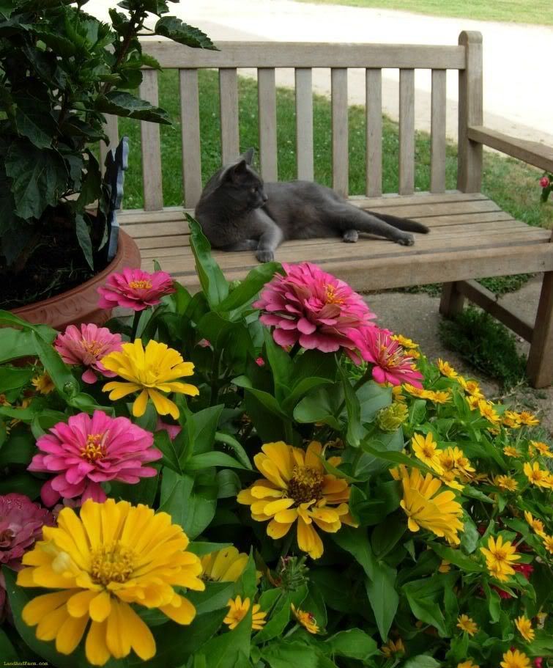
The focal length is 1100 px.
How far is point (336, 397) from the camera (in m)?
1.43
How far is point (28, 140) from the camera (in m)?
1.82
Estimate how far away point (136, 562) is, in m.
1.19
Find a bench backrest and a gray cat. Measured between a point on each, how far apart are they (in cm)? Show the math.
Bench backrest: at (303, 108), depth ~ 296.0 cm
Gray cat: at (283, 213), depth ~ 279.8 cm
Offset across the image ~ 30.4 cm
Depth offset = 296.0 - 279.8 = 16.2 cm
Distance = sqrt(offset across the image**2 + depth offset**2) = sqrt(30.4**2 + 16.2**2) = 34.4 cm
